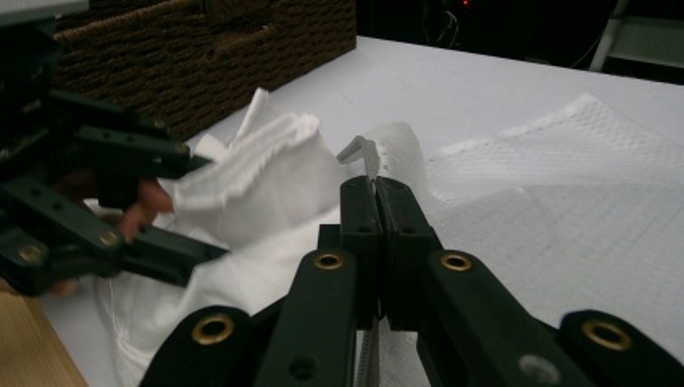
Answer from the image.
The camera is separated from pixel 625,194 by 23.8cm.
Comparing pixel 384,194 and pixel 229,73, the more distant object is pixel 229,73.
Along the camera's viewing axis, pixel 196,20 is 31.4cm out.
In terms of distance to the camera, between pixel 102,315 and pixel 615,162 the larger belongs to pixel 615,162.
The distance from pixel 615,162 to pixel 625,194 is 3.7cm.
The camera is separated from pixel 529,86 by 36.7cm.
